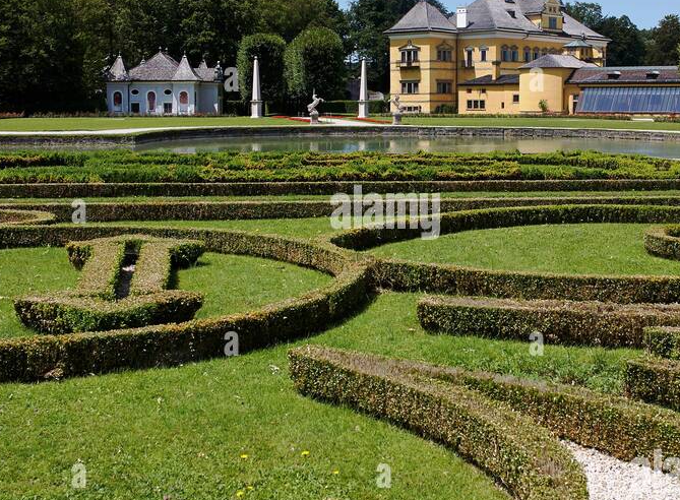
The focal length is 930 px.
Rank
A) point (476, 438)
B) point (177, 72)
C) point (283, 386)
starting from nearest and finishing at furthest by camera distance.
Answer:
point (476, 438) < point (283, 386) < point (177, 72)

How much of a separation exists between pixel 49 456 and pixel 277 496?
5.98 ft

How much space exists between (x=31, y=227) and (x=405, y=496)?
36.8ft

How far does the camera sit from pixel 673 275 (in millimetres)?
11509

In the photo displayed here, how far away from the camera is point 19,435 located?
23.7 feet

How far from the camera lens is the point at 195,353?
9.07m

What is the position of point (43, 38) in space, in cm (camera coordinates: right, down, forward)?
(-1843, -1318, 5912)

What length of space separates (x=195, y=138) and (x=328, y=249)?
32.9m

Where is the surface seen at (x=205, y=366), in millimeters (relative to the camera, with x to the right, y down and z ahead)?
(-1270, 1108, 8921)

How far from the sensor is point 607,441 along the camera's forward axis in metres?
6.99

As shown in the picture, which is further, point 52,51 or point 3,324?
point 52,51

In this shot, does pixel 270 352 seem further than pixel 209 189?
No

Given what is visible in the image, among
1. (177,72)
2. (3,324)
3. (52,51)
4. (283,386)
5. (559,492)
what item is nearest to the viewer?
(559,492)

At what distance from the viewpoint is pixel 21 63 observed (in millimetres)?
58947

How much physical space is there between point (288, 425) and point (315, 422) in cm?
23

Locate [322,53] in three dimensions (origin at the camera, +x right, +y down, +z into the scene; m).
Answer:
(-1.23, -14.47, 68.87)

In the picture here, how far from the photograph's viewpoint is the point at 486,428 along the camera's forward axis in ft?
21.5

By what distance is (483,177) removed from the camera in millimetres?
22595

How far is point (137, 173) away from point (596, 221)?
10.4 meters

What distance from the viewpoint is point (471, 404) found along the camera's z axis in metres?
6.90

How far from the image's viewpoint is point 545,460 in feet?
19.5

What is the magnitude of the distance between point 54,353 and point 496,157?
64.0 feet

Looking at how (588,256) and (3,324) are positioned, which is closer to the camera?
(3,324)
